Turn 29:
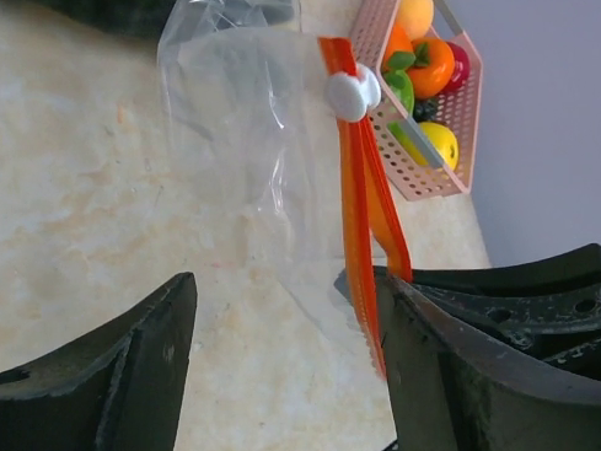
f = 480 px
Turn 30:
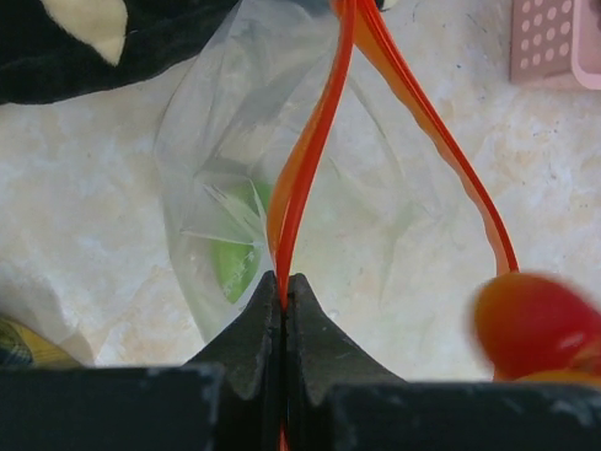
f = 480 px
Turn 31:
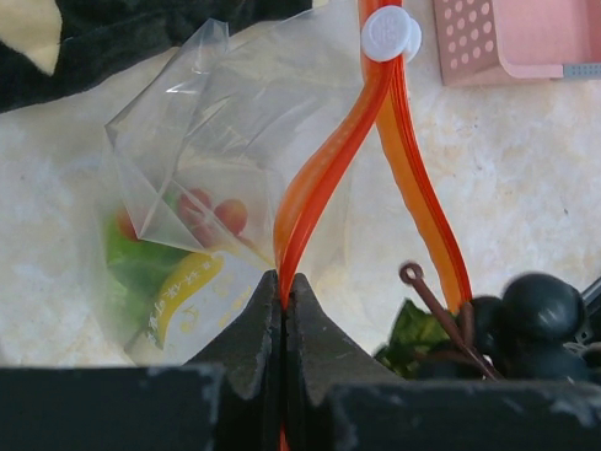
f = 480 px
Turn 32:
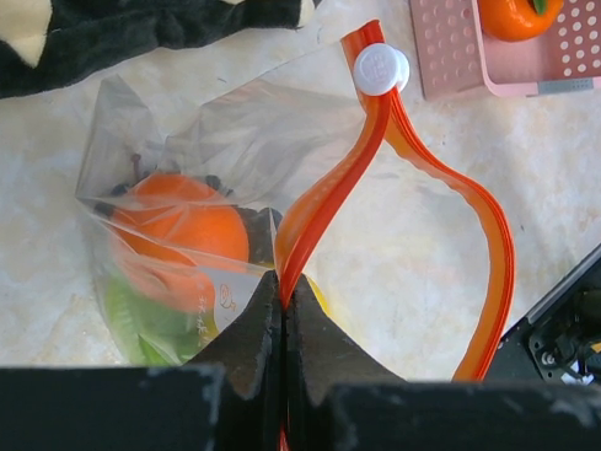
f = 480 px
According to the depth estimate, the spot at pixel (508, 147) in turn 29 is 82.3 centimetres from the camera.
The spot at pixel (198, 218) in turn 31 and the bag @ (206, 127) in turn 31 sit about 7.8 centimetres from each other.
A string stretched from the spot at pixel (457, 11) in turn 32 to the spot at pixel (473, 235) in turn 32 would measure 22.0 centimetres.
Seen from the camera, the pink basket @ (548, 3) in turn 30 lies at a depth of 36.7 centimetres.
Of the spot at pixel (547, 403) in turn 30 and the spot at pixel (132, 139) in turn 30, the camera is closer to the spot at pixel (547, 403) in turn 30.
